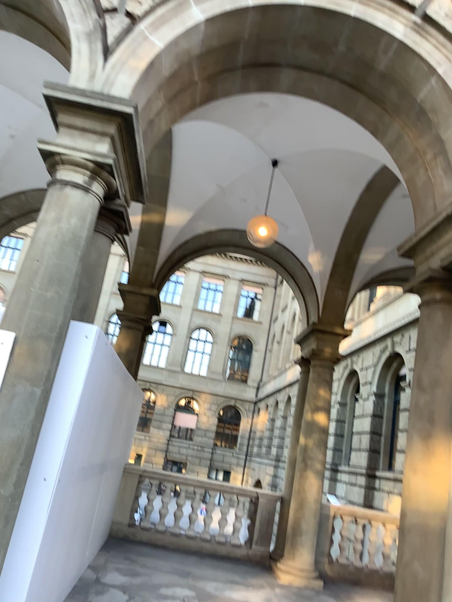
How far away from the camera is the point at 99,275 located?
390cm

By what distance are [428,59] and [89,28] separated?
253 cm

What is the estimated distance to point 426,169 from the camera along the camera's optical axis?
4336 mm

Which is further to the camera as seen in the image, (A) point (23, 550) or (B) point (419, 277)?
(B) point (419, 277)

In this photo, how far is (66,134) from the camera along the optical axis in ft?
11.0

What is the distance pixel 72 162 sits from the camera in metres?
3.30

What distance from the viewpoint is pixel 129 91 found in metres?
3.52

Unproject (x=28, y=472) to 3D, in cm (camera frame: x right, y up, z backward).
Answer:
(-120, -109, -306)

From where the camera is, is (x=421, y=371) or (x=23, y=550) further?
(x=421, y=371)

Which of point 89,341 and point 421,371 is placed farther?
point 421,371

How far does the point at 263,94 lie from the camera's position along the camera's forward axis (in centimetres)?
481

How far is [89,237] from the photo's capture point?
371 centimetres

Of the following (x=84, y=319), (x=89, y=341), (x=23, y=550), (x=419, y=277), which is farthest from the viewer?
(x=419, y=277)

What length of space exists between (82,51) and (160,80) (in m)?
0.59

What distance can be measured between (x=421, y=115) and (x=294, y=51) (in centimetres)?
120

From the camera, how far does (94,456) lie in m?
4.52

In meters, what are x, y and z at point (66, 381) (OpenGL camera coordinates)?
(-1.02, -0.55, -3.19)

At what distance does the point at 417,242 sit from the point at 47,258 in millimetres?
3067

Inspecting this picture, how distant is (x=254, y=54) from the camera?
427 centimetres

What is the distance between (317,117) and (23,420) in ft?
12.6

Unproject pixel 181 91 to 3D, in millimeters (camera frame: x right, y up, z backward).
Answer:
(-378, 1745, -4301)

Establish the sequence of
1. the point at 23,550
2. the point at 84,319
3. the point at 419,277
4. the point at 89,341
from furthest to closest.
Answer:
the point at 419,277 → the point at 84,319 → the point at 89,341 → the point at 23,550

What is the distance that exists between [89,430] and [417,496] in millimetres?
2515
